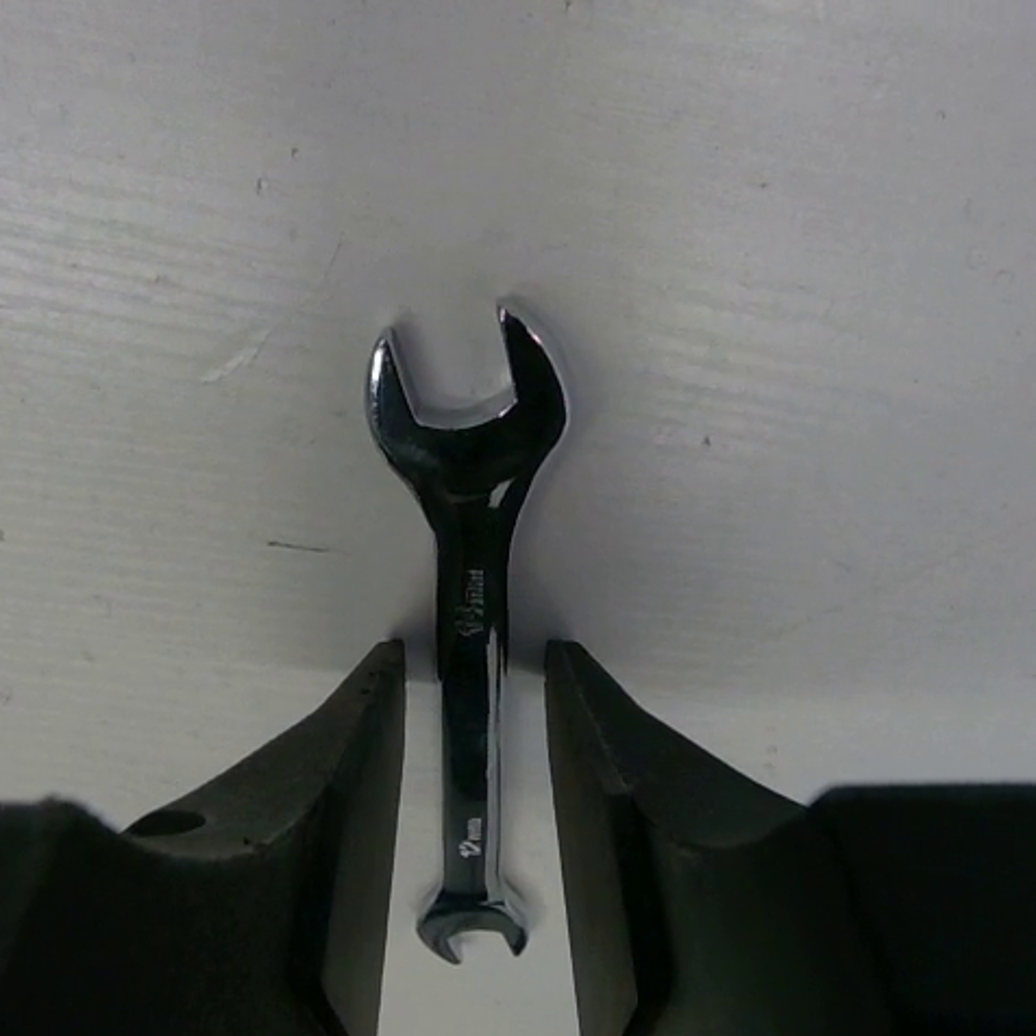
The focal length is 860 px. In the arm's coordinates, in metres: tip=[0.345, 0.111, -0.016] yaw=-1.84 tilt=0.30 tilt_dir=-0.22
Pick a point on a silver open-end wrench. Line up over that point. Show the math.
Silver open-end wrench: at (473, 590)
Where the gripper would land: (473, 662)
Error right in the image ≈ 0.001 m
Error up in the image ≈ 0.017 m
Image right, in the arm's axes = (cos(yaw), sin(yaw)) = (cos(-1.84), sin(-1.84)) = (-0.266, -0.964)
Image up, in the arm's axes = (-sin(yaw), cos(yaw)) = (0.964, -0.266)
Move = error right * image right + error up * image up = 0.001 * (-0.266, -0.964) + 0.017 * (0.964, -0.266) = (0.016, -0.005) m
Goal = tip + move = (0.345, 0.111) + (0.016, -0.005) = (0.361, 0.106) m
Distance to move = sqrt(0.016^2 + (-0.005)^2) = 0.017 m
Lined up to begin with (within 0.02 m)? 0.017 < 0.02, so yes
